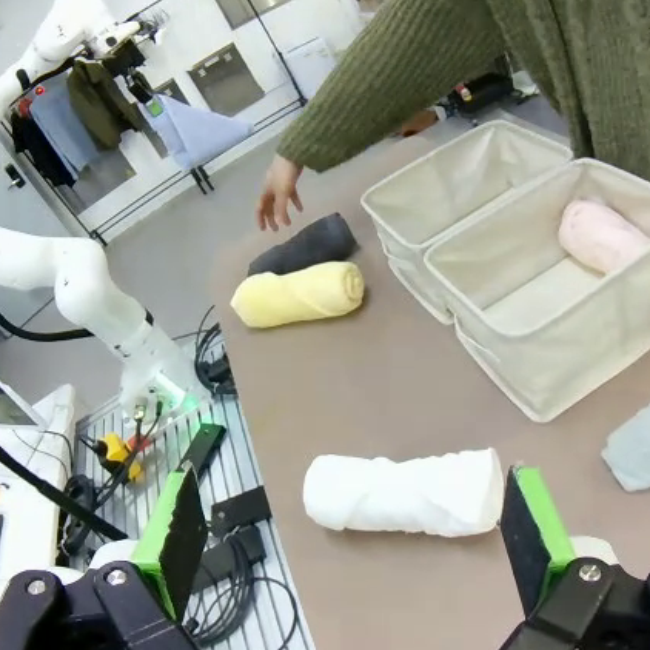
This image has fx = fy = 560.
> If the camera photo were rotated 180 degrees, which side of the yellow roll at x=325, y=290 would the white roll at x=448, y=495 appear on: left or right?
left
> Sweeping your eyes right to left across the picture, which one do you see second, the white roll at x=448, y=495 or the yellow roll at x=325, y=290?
the yellow roll
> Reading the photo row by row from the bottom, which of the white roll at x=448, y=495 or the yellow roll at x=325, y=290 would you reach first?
the white roll
